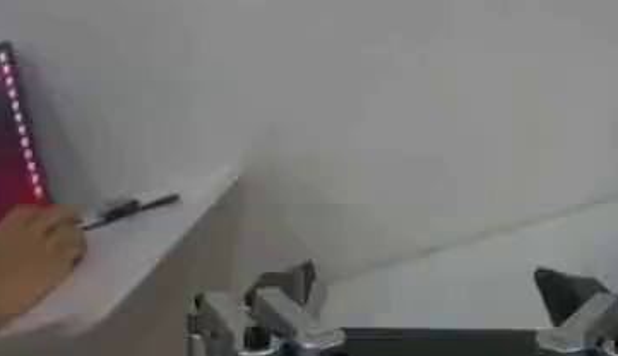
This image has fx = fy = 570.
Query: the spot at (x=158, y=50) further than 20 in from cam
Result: yes
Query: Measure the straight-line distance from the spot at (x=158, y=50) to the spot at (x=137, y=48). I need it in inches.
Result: 1.1 in
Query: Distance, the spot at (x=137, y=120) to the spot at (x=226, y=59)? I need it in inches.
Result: 6.2 in
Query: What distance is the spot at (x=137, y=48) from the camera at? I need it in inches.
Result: 31.0 in
